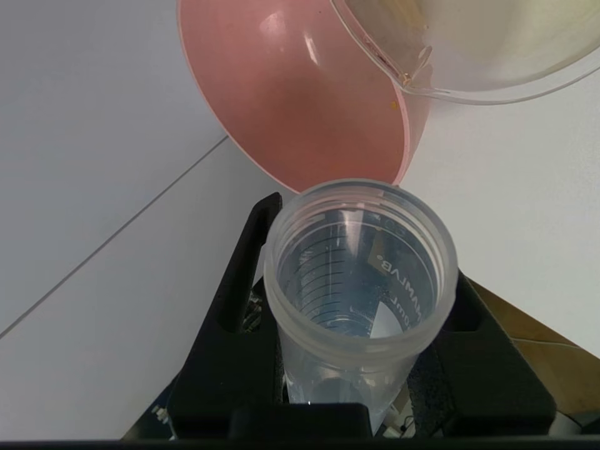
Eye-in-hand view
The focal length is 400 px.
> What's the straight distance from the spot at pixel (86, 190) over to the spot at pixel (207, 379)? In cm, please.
29.4 centimeters
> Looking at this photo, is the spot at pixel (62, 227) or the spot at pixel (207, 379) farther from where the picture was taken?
the spot at pixel (62, 227)
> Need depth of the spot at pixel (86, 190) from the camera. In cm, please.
31.5 centimeters
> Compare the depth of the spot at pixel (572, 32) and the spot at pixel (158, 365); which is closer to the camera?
the spot at pixel (572, 32)
